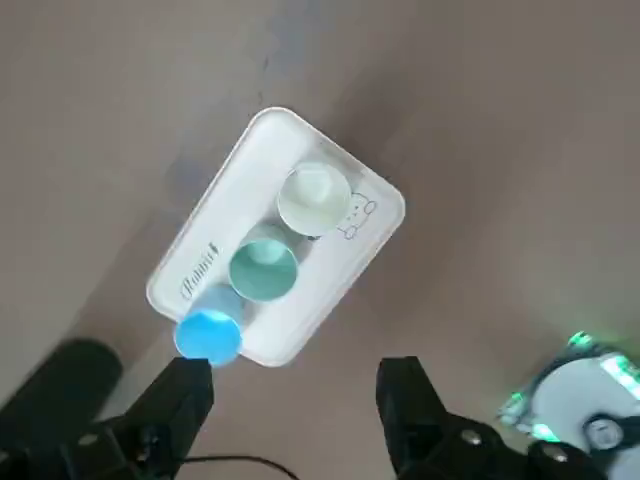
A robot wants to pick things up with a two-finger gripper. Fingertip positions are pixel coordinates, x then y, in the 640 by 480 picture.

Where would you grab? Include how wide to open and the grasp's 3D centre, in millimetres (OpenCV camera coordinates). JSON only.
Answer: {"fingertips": [[274, 200], [351, 203]], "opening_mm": 90, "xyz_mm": [-12, -49, 451]}

